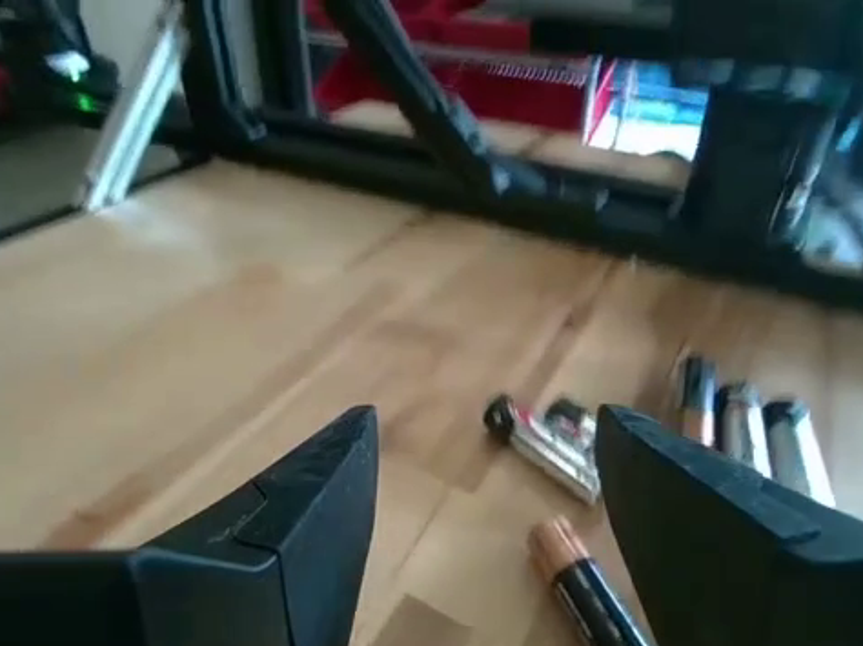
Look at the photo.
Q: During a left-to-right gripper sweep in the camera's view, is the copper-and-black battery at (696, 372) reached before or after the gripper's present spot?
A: after
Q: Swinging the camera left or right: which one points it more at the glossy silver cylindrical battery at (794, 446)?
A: right
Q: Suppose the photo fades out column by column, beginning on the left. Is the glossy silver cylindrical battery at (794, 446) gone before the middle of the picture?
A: no
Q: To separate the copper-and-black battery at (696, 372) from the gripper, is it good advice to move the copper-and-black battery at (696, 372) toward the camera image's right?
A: yes
